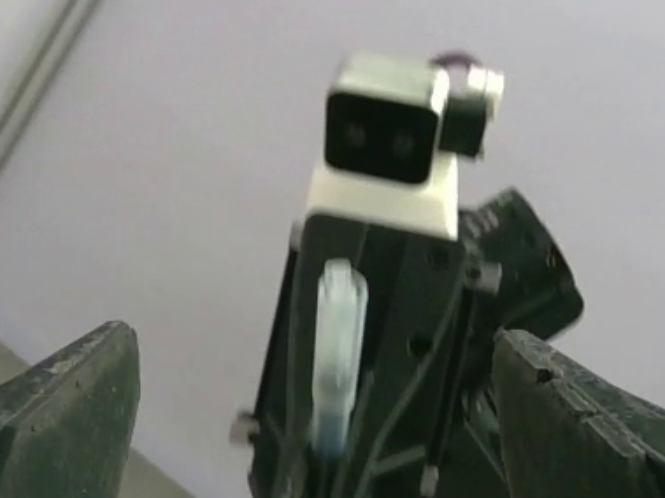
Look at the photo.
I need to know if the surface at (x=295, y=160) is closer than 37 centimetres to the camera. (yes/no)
no

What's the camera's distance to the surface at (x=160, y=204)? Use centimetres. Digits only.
83.9

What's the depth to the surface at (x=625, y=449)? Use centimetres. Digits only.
8.5

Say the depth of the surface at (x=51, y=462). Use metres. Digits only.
0.102

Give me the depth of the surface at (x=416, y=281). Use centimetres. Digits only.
25.8

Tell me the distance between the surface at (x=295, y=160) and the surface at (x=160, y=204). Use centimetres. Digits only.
16.1

